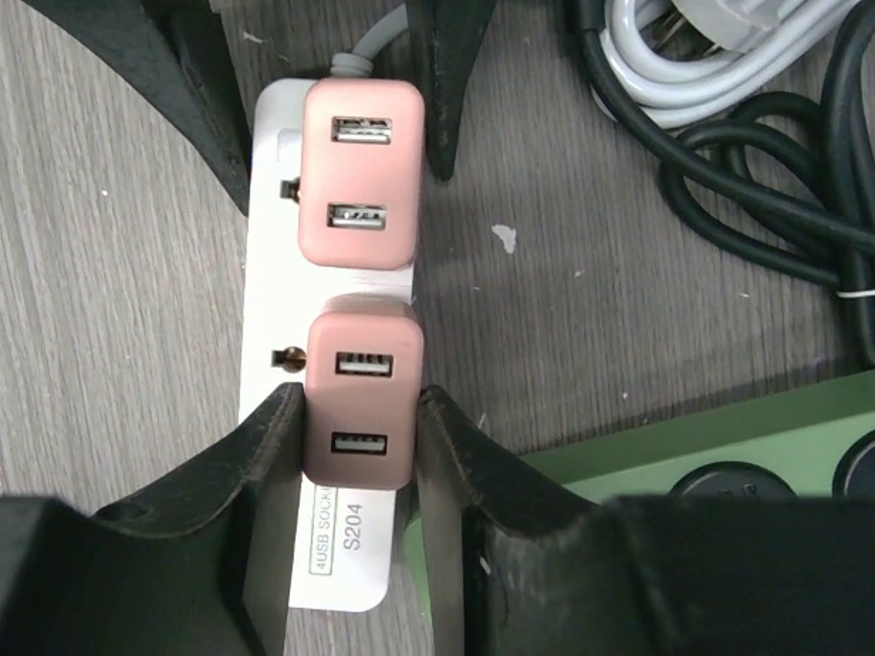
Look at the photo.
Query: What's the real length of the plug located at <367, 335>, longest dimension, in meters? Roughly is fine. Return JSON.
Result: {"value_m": 0.04}
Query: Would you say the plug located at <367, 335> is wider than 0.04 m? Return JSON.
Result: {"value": false}
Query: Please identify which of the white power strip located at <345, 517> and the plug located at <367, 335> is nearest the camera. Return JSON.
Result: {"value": "plug"}
